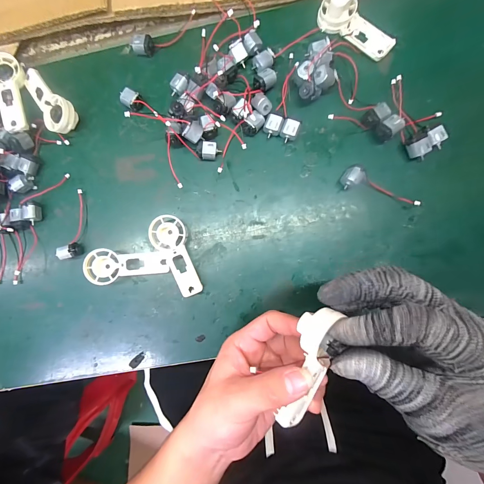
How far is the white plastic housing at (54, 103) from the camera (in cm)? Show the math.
Edges: (33, 68), (66, 134)
Actual size: about 9.1 cm
Size in the image = sqrt((66 - 33)^2 + (134 - 68)^2) = 74 px
Focal length: about 260 px
Distance = focal length * actual size / size in the image = 260 * 9.1 / 74 = 32.0 cm
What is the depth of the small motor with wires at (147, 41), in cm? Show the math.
Edges: (129, 44), (195, 15)
Actual size: about 8.9 cm
Size in the image = sqrt((195 - 129)^2 + (44 - 15)^2) = 72 px
Distance = focal length * actual size / size in the image = 260 * 8.9 / 72 = 32.1 cm
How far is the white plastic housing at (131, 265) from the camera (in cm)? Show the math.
Edges: (82, 271), (166, 254)
Actual size: about 9.9 cm
Size in the image = sqrt((166 - 82)^2 + (271 - 254)^2) = 86 px
Distance = focal length * actual size / size in the image = 260 * 9.9 / 86 = 29.9 cm
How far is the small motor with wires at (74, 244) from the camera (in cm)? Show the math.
Edges: (82, 191), (58, 259)
Actual size: about 8.7 cm
Size in the image = sqrt((82 - 58)^2 + (259 - 191)^2) = 72 px
Distance = focal length * actual size / size in the image = 260 * 8.7 / 72 = 31.4 cm
